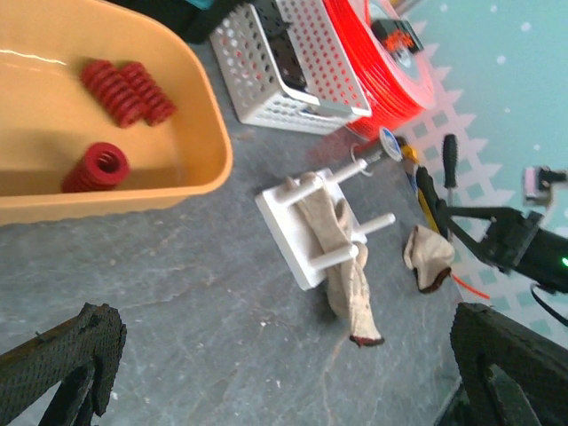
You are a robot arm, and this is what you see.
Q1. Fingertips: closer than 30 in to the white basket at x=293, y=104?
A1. yes

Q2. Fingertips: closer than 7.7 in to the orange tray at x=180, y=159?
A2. no

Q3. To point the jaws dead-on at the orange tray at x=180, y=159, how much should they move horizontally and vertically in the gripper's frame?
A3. 4.3 in left, 0.9 in down

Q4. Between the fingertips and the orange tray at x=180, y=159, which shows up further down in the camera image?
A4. the fingertips

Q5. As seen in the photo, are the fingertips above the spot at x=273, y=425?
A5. yes

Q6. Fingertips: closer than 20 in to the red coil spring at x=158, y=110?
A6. yes

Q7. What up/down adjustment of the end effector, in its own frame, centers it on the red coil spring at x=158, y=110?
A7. 0.9 in up

